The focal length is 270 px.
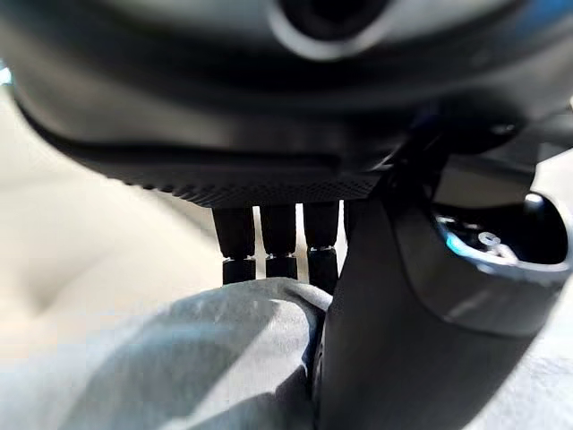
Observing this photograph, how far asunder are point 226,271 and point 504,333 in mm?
115

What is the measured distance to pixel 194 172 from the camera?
69mm

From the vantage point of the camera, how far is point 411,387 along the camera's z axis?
62 mm

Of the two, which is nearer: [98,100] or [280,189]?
[98,100]

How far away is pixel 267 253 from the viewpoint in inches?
6.06

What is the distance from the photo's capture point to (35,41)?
4.1 centimetres

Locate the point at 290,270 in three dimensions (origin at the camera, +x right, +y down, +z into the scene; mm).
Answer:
(-5, 24, 147)

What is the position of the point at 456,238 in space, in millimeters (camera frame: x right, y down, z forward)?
(29, 2, 51)

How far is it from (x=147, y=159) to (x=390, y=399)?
8.3 cm

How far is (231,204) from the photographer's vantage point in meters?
0.096

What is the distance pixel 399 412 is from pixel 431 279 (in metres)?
0.040

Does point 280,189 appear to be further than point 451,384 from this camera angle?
Yes

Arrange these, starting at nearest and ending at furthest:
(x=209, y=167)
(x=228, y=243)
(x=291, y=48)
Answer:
1. (x=291, y=48)
2. (x=209, y=167)
3. (x=228, y=243)

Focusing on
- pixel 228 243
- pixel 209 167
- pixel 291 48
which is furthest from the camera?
pixel 228 243

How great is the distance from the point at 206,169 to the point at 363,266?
0.152 ft

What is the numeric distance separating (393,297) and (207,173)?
0.177 feet

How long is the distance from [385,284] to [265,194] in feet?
0.154

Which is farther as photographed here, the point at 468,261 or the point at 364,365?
the point at 364,365

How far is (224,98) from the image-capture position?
2.02 inches

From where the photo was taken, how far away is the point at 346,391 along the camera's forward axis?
77mm

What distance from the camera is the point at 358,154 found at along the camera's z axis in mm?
65

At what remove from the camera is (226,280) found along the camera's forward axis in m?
0.135

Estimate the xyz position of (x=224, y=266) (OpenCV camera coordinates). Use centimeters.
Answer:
(-3.9, 2.1, 13.9)
